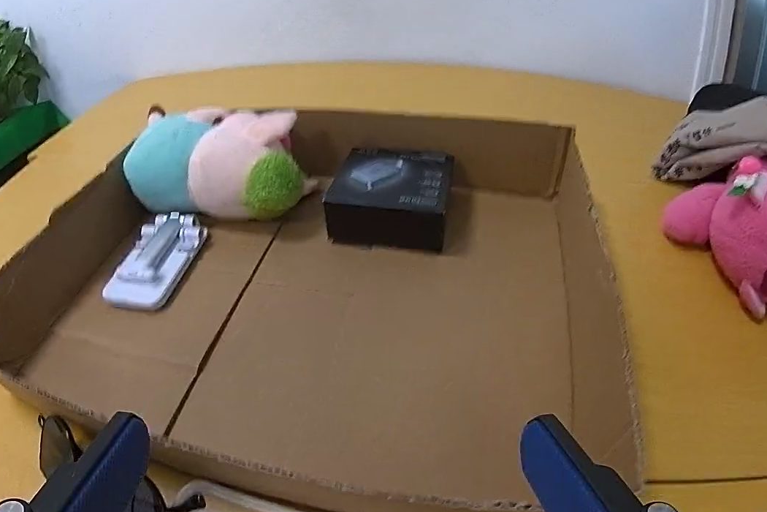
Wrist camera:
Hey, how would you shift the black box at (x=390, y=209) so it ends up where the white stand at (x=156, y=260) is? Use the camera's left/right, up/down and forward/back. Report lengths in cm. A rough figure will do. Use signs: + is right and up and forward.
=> (-20, -4, +1)
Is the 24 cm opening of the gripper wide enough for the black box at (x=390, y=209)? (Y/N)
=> Y
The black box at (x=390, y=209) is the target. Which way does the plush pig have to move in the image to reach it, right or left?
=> right
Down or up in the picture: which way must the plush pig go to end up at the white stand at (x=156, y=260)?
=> down
